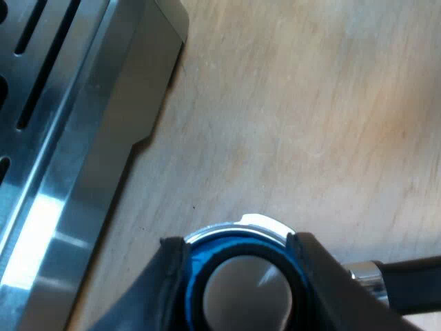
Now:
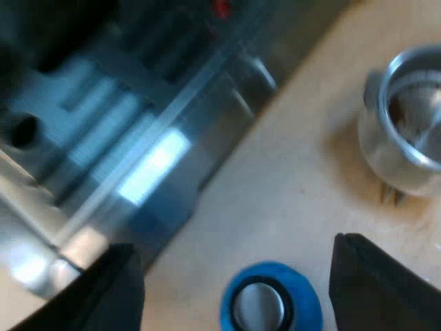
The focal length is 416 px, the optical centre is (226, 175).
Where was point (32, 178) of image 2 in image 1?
out of view
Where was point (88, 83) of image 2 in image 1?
out of view
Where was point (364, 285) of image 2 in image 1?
on the gripper
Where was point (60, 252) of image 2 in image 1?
out of view
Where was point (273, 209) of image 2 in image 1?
out of view
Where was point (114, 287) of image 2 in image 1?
on the gripper
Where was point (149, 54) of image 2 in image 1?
out of view
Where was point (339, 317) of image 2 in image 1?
on the gripper
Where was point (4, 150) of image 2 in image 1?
out of view
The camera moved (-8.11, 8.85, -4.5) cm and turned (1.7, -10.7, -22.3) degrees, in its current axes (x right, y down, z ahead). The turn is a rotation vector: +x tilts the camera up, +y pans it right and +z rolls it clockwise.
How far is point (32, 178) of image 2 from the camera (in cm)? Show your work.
Match in image 1: out of view, so can't triangulate
Depth: about 19.5 cm
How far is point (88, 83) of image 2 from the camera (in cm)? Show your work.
Match in image 1: out of view, so can't triangulate
Depth: about 20.9 cm
